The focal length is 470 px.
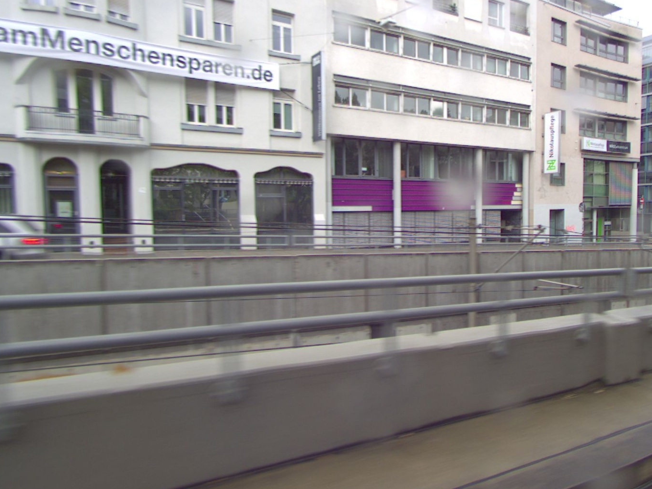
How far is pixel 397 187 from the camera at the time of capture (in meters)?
26.5

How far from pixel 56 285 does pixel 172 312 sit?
7.05ft

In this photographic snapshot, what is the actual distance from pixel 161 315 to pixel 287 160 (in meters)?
13.9

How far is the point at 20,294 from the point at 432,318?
9.61 m

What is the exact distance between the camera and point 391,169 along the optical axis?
86.5 feet

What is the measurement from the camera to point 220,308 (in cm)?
1078

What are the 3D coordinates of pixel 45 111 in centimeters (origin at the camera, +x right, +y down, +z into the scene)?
(-1036, -479, 1870)

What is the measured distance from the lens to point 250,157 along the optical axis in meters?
22.2

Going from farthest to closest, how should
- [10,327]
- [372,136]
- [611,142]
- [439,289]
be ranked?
1. [611,142]
2. [372,136]
3. [439,289]
4. [10,327]

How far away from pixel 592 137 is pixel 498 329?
26.4m

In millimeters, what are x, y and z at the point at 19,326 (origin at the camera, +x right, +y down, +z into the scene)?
(-5549, 1435, 9296)

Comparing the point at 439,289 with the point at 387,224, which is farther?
the point at 387,224

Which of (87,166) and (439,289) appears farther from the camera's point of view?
(87,166)

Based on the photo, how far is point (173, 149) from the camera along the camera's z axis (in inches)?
817

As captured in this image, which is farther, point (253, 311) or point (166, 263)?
point (253, 311)

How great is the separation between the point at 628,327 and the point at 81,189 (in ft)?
64.3

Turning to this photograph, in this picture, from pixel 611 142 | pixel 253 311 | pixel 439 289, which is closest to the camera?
pixel 253 311

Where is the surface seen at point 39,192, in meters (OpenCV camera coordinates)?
(-10.61, -1.90, 18.82)

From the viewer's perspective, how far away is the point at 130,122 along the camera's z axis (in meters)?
20.0

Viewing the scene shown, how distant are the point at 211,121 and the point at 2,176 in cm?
787

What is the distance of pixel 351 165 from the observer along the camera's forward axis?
100ft

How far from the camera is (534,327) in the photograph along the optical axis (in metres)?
15.3

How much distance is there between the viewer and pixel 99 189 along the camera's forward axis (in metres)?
22.1
